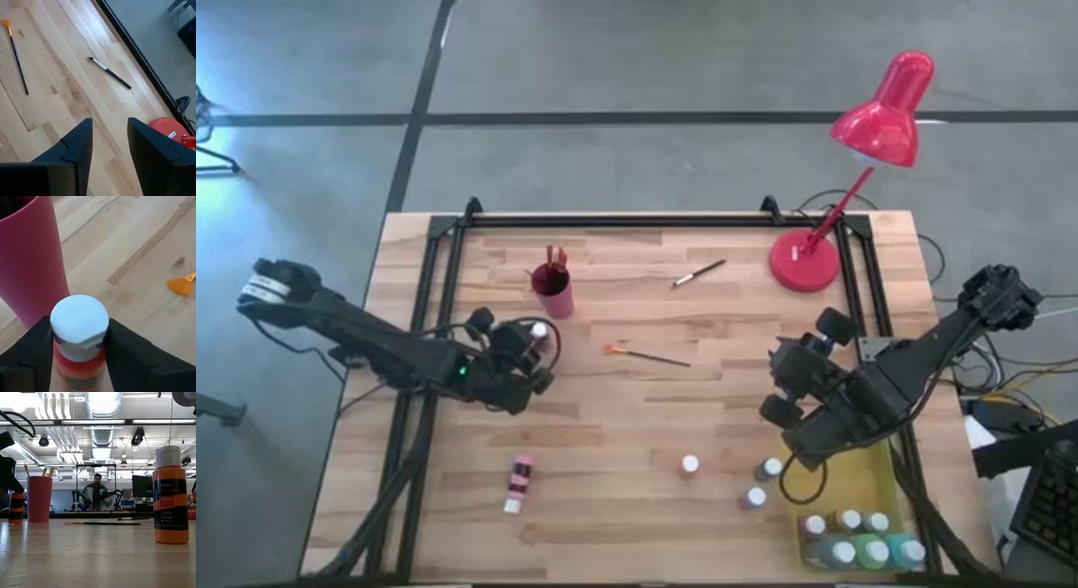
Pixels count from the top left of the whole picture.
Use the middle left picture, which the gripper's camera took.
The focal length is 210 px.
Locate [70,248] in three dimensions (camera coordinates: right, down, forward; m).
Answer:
(-0.038, -0.062, 0.276)

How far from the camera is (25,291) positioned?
148 mm

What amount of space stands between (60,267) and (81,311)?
0.079 meters

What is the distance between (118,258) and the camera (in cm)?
25.6

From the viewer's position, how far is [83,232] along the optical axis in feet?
0.961

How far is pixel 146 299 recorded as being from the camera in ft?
0.714

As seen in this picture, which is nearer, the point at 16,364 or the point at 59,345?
the point at 16,364

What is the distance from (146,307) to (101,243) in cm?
11.0

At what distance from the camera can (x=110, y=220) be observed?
0.304m

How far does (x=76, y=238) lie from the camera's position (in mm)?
287

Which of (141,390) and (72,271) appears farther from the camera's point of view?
(72,271)

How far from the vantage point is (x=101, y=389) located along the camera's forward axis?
0.168m

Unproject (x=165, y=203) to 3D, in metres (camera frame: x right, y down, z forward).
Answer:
(0.095, -0.130, 0.313)

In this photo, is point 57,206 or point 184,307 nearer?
point 184,307

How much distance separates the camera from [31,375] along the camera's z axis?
0.056 meters

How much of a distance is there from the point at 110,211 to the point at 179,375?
0.993 ft

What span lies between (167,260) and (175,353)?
10.8cm

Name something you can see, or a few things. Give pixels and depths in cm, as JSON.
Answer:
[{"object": "white cap", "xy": [79, 339], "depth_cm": 8.8}]
